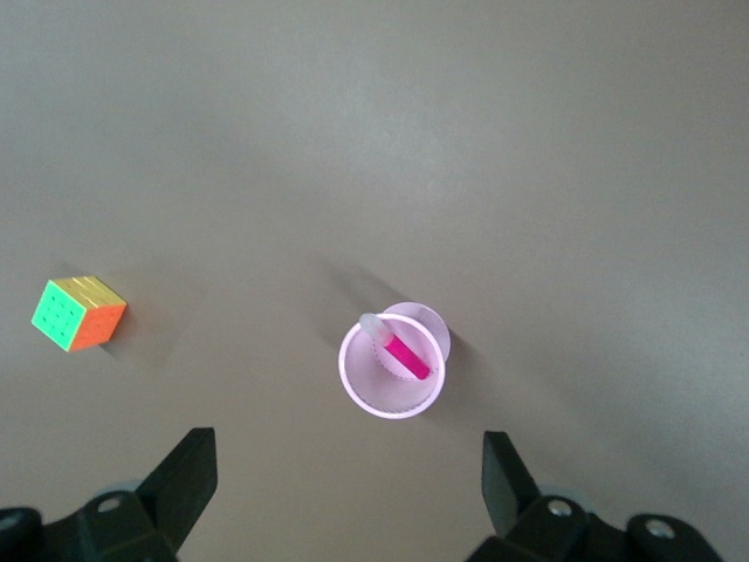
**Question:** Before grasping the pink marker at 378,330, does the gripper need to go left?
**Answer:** nope

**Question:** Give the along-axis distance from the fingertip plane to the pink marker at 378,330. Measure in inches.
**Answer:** 8.1 in

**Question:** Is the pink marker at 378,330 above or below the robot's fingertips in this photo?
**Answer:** above

